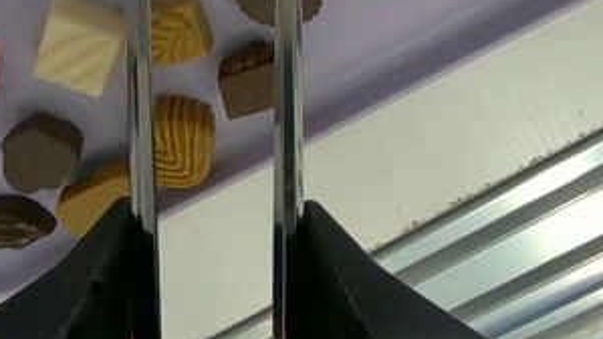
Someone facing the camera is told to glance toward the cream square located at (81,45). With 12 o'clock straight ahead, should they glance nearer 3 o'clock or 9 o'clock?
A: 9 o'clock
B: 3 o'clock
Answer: B
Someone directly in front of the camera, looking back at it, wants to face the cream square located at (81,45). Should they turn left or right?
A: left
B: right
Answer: B
